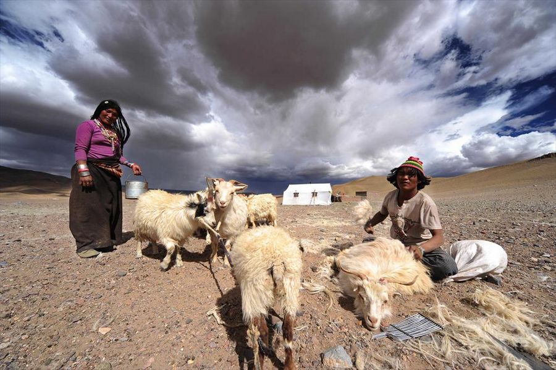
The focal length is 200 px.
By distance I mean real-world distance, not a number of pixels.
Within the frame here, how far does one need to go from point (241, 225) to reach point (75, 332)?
3178mm

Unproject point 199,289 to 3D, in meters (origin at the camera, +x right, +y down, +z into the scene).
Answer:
(-1.36, 1.81, 3.49)

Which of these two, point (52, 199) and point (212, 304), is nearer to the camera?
point (212, 304)

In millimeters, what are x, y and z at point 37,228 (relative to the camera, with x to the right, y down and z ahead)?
(-8604, 1539, 7195)

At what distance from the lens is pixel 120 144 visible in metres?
5.21

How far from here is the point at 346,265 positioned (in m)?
3.42

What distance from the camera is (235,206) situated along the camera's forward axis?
495 centimetres

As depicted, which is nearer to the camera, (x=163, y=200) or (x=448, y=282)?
(x=448, y=282)

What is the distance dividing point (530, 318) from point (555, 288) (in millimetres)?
1463

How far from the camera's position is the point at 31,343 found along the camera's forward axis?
87.3 inches

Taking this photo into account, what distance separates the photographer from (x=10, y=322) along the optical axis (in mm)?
2490

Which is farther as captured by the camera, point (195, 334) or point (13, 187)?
point (13, 187)

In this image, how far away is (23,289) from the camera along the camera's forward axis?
3.15 m

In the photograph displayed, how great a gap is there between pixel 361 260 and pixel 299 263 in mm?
1528

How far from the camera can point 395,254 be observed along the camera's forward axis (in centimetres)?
344

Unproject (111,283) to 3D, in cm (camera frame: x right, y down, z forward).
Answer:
(-294, 174, 355)

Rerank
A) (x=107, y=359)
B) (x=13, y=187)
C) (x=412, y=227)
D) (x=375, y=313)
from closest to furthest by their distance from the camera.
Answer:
1. (x=107, y=359)
2. (x=375, y=313)
3. (x=412, y=227)
4. (x=13, y=187)

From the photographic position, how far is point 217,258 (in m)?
4.78

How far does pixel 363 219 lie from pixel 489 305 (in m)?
2.80

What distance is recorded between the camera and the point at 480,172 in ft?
182

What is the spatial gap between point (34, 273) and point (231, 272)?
3516 millimetres

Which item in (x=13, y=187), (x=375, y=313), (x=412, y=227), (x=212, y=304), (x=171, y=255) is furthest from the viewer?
(x=13, y=187)

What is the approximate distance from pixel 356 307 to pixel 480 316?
5.15 feet
